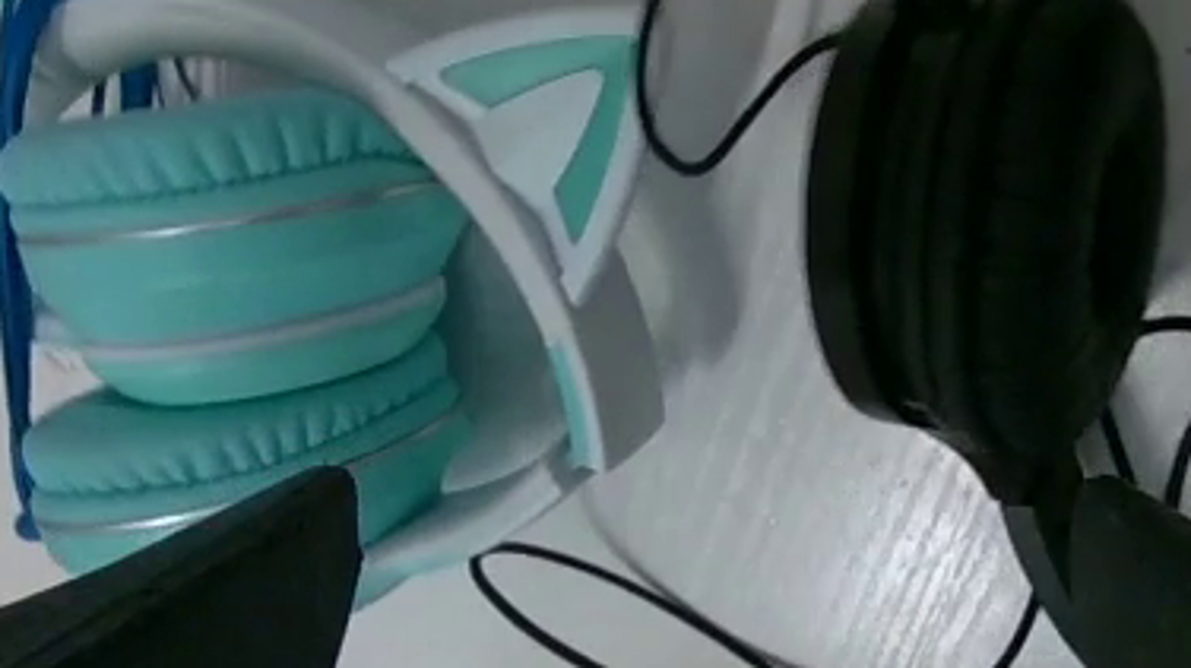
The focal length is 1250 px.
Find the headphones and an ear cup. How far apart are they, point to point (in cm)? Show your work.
Headphones: pixel (353, 264), depth ≈ 21.1 cm
Ear cup: pixel (232, 248), depth ≈ 20.2 cm
Gap across the image ≈ 1.7 cm
Depth gap = 21.1 - 20.2 = 0.9 cm
Total distance = √(gap across the image² + depth gap²) = √(1.7² + 0.9²) = 1.9 cm
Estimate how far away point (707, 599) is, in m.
0.273
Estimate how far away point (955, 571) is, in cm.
24.5
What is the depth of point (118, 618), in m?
0.096
